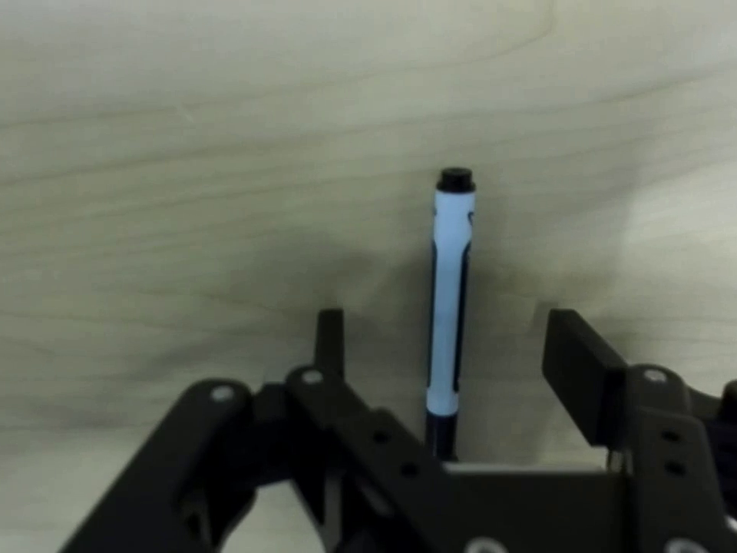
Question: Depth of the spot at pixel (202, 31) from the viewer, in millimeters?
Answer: 131 millimeters

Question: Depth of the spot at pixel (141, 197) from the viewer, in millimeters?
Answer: 143 millimeters

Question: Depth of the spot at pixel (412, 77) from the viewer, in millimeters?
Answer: 147 millimeters

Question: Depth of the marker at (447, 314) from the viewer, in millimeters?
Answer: 161 millimeters

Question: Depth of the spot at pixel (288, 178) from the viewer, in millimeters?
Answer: 150 millimeters

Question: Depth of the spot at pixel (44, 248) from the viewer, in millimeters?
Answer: 143 millimeters

